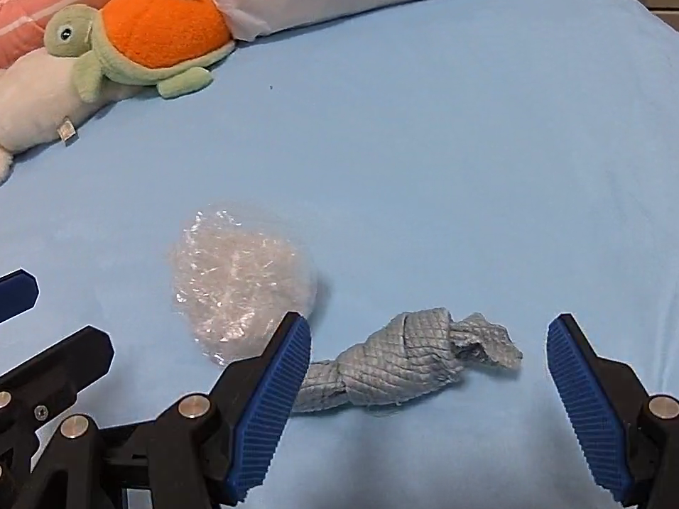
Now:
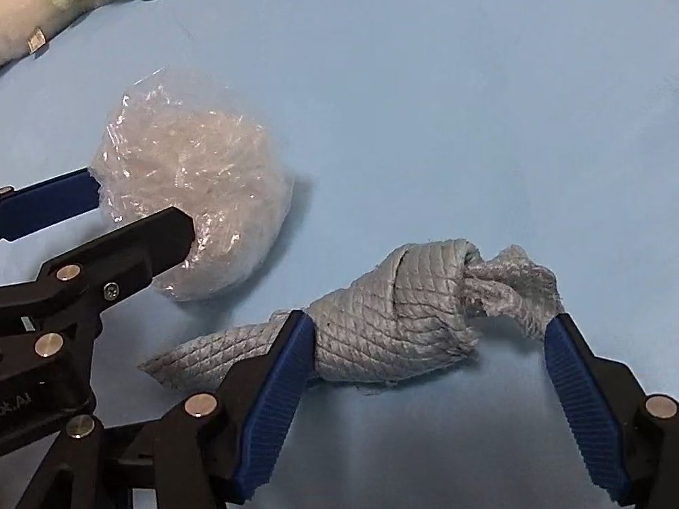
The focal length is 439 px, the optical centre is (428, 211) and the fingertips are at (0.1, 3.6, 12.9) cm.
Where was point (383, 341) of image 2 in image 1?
[399, 372]
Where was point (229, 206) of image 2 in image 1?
[267, 303]
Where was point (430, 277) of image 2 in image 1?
[430, 329]
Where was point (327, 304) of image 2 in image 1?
[355, 351]
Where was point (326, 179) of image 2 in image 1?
[341, 278]
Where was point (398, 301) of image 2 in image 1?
[407, 346]
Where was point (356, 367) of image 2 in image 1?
[379, 391]
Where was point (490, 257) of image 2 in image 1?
[460, 320]
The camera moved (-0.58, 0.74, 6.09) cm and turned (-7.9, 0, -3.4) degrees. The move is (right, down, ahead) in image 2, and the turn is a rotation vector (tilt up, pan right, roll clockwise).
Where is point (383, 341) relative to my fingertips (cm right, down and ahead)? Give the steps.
Match in image 1: (399, 372)
Lens distortion: too large to triangulate
Estimated depth ≈ 11.0 cm
Right of the camera ≈ -1.2 cm
Down from the camera ≈ 3.4 cm
Offset = (right, down, depth) - fingertips = (-1.2, 3.4, 11.0) - (0.1, 3.6, 12.9) = (-1.3, -0.2, -1.9) cm
Between the fingers? yes
